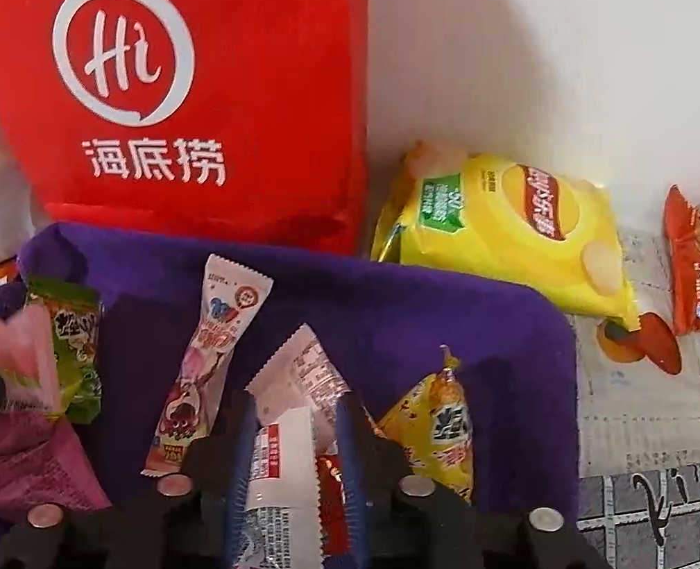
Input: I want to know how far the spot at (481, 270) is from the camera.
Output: 9 inches
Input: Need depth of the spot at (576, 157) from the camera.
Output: 11 inches
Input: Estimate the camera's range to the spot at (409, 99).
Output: 11 inches
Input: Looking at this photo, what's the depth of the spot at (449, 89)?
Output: 11 inches
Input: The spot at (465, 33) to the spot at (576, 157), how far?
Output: 5 inches
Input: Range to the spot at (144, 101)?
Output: 7 inches
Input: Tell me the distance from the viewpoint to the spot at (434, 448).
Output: 6 inches
